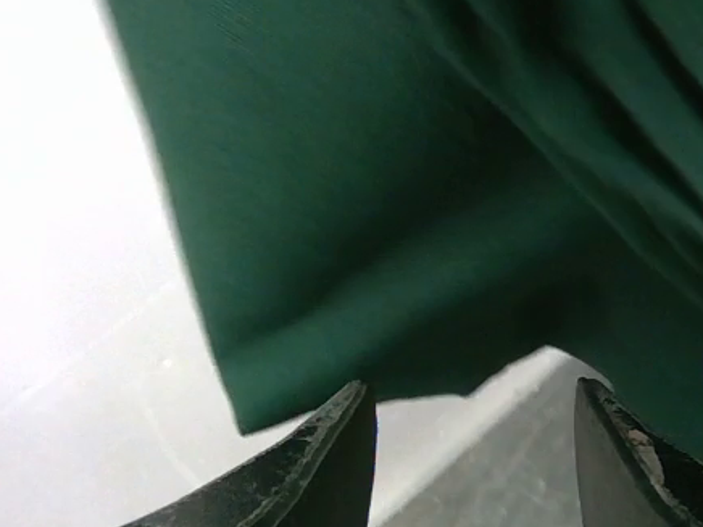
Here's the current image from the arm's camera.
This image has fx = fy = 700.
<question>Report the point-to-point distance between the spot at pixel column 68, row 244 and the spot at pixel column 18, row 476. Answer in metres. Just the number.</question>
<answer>0.154</answer>
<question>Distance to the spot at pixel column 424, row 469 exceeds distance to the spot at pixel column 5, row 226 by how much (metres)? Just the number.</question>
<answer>0.105</answer>
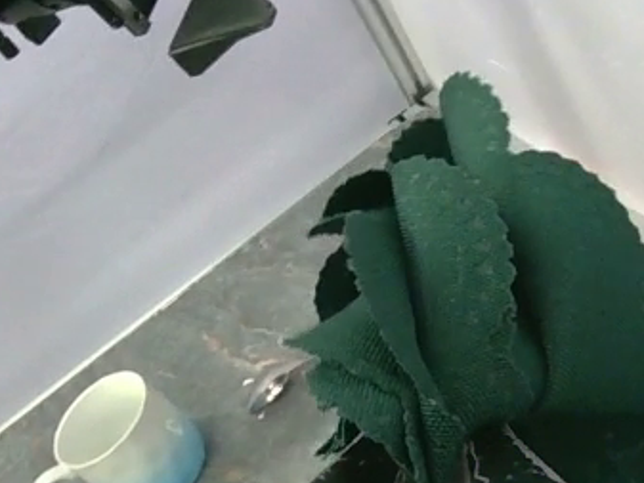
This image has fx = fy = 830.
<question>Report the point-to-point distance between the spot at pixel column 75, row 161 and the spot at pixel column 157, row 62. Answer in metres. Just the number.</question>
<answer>0.132</answer>
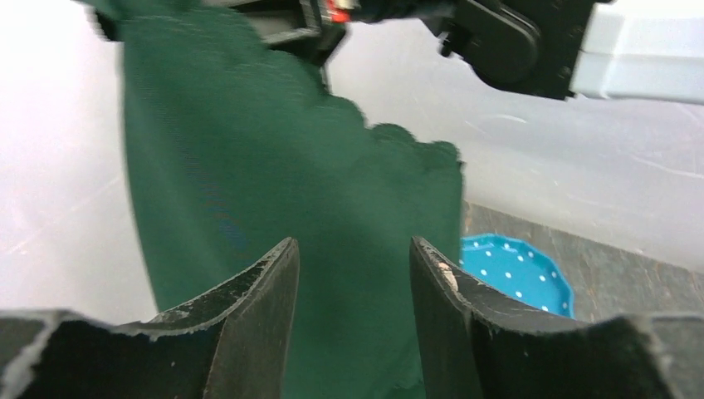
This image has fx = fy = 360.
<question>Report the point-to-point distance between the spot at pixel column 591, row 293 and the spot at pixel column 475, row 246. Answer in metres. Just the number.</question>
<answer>0.174</answer>
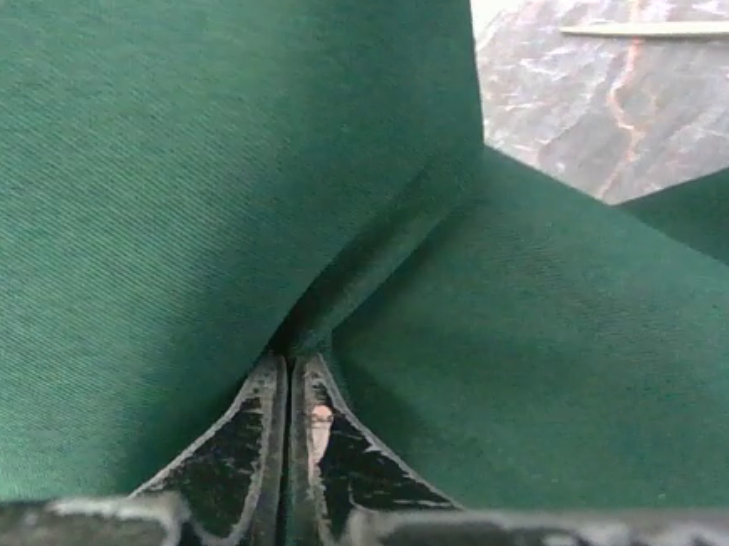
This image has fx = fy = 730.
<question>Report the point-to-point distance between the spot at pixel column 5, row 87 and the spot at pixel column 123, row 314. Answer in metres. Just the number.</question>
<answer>0.037</answer>
